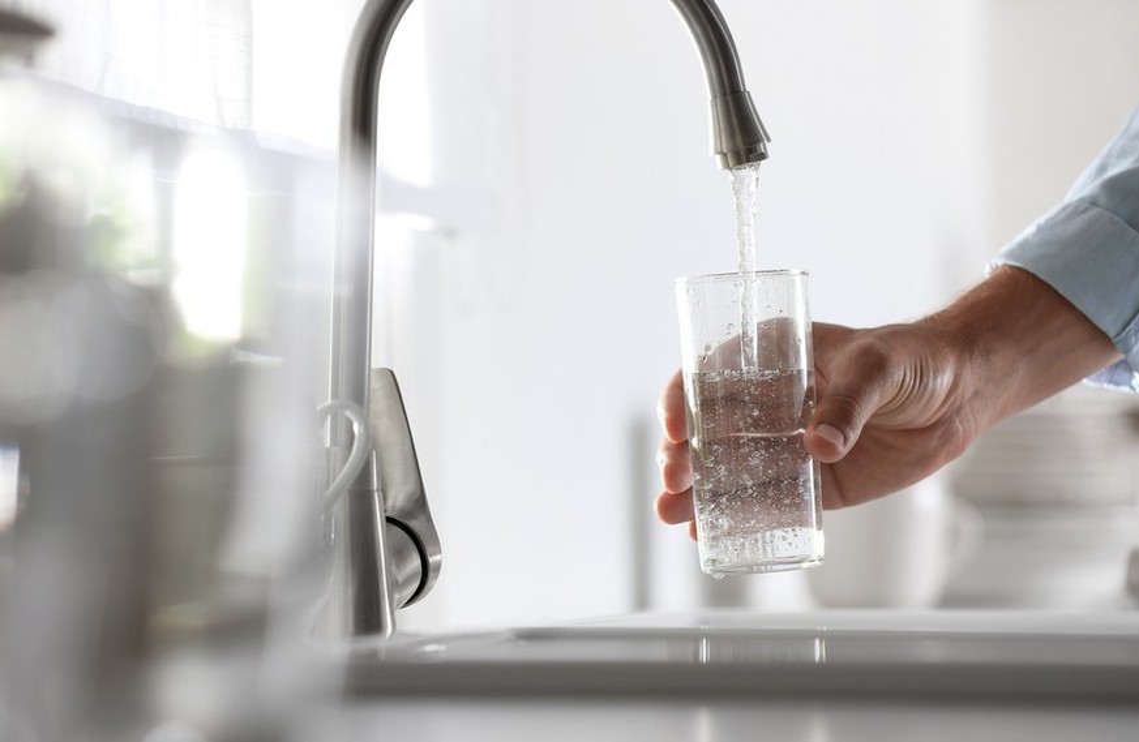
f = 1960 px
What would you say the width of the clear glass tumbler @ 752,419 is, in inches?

It's about 2.3 in across.

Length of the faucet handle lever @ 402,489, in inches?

My estimate is 4.3 in.

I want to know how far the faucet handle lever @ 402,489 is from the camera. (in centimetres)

Roughly 92.4 cm from the viewpoint.

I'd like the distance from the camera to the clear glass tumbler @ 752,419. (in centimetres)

That's 93.7 cm.

